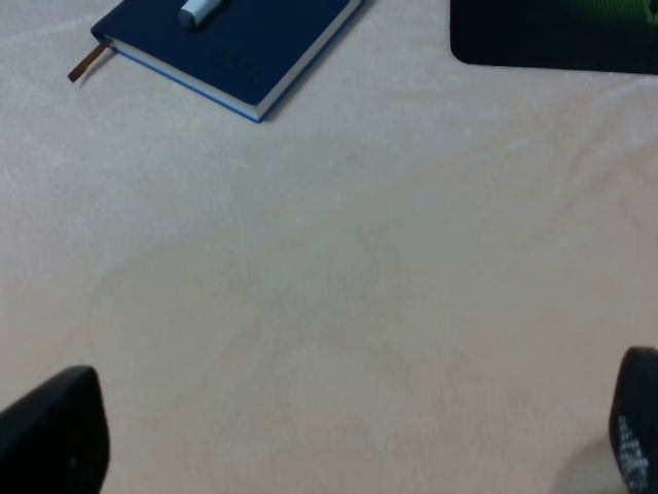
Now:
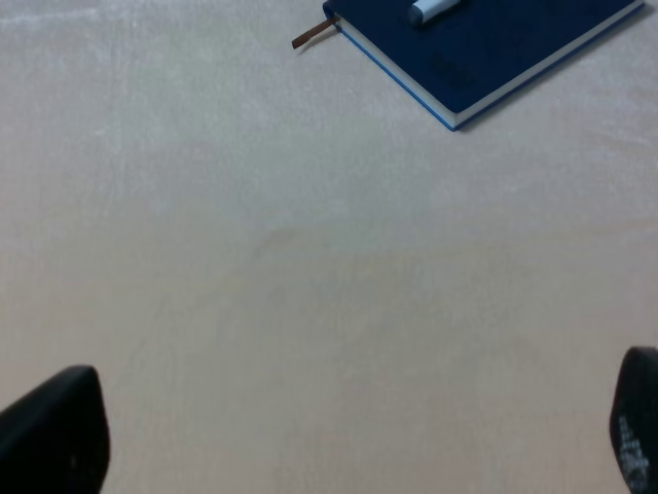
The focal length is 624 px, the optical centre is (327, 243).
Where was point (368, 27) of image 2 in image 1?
[144, 41]
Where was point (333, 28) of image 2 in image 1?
[109, 50]
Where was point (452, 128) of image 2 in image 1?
[257, 120]
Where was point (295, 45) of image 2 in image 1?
[73, 78]
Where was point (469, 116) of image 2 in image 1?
[270, 105]
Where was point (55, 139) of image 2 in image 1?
out of view
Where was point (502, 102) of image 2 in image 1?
[297, 83]
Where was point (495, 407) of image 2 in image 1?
[368, 373]
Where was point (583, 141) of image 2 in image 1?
[380, 100]
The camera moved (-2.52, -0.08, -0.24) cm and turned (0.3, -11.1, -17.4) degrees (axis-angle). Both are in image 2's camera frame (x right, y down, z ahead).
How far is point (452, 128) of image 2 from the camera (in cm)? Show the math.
In image 1: (257, 120)
Lens distortion: small
With the camera's turn undone = (257, 120) rotated by (-0.3, 11.1, 17.4) degrees = (416, 126)
Parallax in x = 416 − 452 = -36 px
Pixels from centre = 416 − 327 = 89 px
Depth = (focal length × move right − pixels from centre × move ahead) ÷ parallax = (624 × (-2.52) − 89 × (-0.24)) ÷ (-36) = (-1572.48 − (-21.36)) ÷ (-36) = -1551.12 ÷ (-36) = 43.1 cm
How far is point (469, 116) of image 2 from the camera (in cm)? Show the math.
In image 1: (270, 105)
Lens distortion: small
With the camera's turn undone = (270, 105) rotated by (-0.3, 11.1, 17.4) degrees = (433, 115)
Parallax in x = 433 − 469 = -36 px
Pixels from centre = 433 − 327 = 106 px
Depth = (focal length × move right − pixels from centre × move ahead) ÷ parallax = (624 × (-2.52) − 106 × (-0.24)) ÷ (-36) = (-1572.48 − (-25.44)) ÷ (-36) = -1547.04 ÷ (-36) = 43.0 cm
